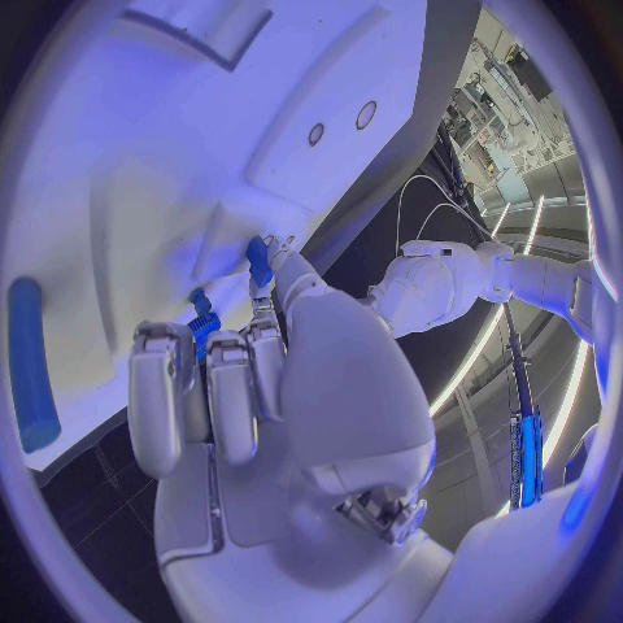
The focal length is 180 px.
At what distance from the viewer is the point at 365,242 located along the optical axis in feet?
1.950

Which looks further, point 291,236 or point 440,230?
point 440,230

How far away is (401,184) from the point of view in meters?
0.478

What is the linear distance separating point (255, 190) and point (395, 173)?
1.226 ft

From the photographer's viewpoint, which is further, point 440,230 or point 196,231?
point 440,230

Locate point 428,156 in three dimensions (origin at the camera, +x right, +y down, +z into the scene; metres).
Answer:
(0.484, -0.489, 0.486)

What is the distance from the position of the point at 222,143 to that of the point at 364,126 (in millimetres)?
117

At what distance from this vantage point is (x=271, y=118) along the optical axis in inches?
2.66

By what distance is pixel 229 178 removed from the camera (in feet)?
0.260

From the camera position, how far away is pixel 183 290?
11.4cm

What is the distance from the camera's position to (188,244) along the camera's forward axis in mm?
90

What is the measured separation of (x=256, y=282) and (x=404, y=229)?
619 mm

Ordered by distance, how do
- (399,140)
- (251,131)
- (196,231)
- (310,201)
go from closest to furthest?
(251,131)
(196,231)
(310,201)
(399,140)

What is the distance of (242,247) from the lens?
13.2cm

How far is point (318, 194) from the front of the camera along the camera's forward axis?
0.506 feet

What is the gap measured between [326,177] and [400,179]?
1.386 feet

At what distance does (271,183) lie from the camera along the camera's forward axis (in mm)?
100

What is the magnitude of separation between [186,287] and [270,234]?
80 millimetres

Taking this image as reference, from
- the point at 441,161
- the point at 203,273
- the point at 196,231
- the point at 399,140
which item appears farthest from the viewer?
the point at 441,161

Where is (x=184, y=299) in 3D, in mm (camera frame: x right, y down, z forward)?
(-98, -8, 123)

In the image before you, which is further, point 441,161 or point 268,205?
point 441,161

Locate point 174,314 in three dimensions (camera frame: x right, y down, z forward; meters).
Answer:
(-0.110, 0.002, 0.123)

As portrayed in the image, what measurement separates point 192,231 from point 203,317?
0.065 metres
